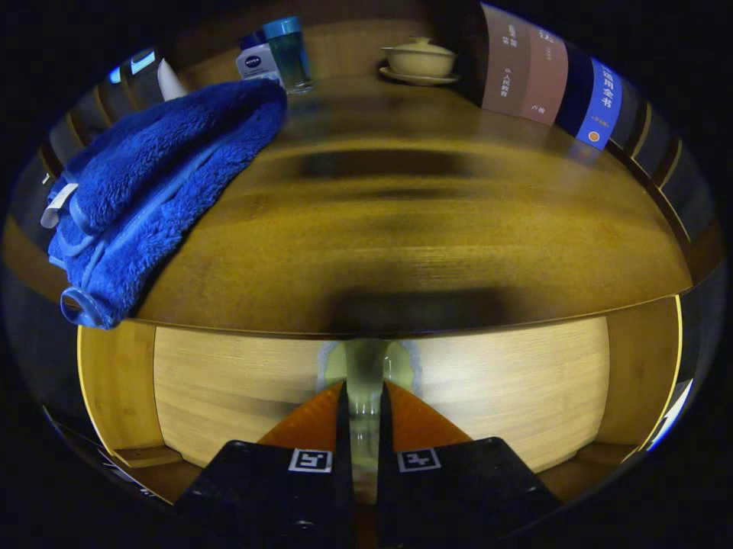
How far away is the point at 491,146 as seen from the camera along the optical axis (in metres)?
0.110

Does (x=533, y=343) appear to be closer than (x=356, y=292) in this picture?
No

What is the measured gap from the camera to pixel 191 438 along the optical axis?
14.3 cm

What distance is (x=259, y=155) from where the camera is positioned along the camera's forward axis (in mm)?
118

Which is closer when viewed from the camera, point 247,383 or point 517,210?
point 517,210

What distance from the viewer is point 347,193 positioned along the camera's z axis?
0.096m

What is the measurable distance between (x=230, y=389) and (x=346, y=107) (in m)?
0.266

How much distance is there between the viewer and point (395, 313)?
7.3 cm

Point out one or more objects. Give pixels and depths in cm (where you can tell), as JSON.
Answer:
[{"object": "pale knob-like handle", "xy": [364, 366]}, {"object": "cream lidded bowl", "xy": [420, 59]}, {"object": "blue-capped bottle", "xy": [288, 53]}, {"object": "wooden countertop", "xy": [421, 244], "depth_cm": 8.3}, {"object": "fluffy blue towel", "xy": [154, 191]}, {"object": "white jar", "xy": [256, 61]}]

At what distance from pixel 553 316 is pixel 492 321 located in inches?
1.00

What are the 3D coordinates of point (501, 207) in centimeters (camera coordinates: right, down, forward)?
(5.5, -3.2, 8.8)

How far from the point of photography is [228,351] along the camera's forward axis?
17.7 cm

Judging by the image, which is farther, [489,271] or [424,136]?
[424,136]

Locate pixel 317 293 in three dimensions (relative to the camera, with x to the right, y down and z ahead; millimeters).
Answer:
(-16, 7, 78)

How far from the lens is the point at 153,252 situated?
0.076 meters

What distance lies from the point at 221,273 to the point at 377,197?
2.69 inches

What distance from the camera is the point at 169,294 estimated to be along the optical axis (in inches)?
3.14

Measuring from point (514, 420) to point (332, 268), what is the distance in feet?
0.635
